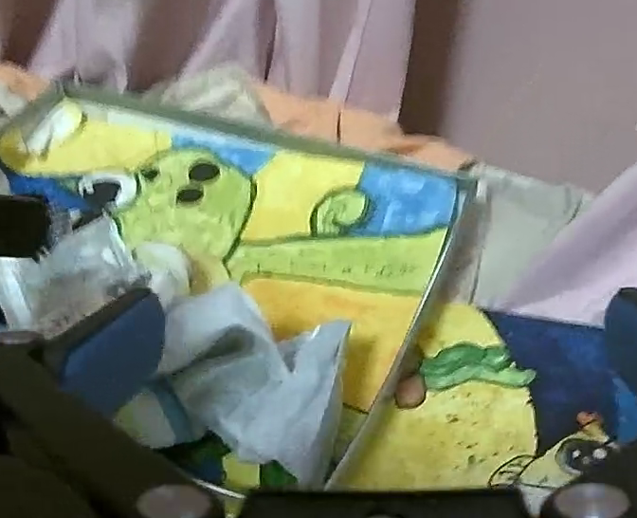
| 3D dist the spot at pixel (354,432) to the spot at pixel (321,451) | 0.040 m |
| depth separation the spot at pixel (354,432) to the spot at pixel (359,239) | 0.096 m |
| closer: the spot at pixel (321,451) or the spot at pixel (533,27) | The spot at pixel (321,451) |
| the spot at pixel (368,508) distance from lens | 0.064 m |
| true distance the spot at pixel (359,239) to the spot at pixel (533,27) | 0.206 m |
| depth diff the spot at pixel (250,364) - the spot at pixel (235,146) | -0.182 m |
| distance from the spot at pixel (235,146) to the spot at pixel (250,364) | 0.222 m |
